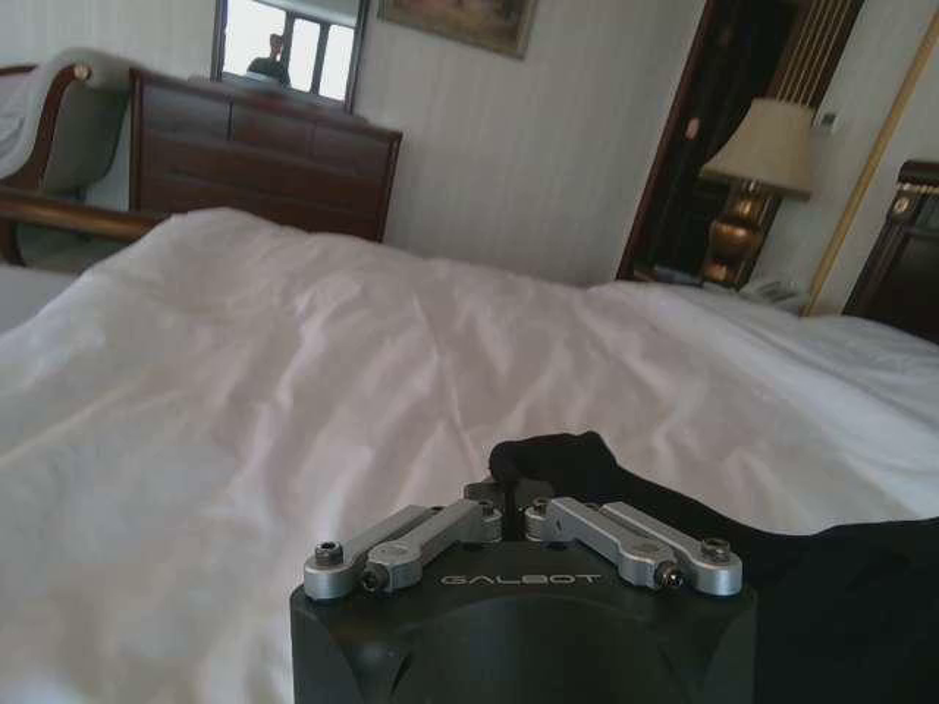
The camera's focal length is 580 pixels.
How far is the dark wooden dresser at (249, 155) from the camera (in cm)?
247.7
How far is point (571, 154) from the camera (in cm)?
334.0
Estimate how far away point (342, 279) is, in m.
1.017
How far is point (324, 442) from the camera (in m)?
0.542
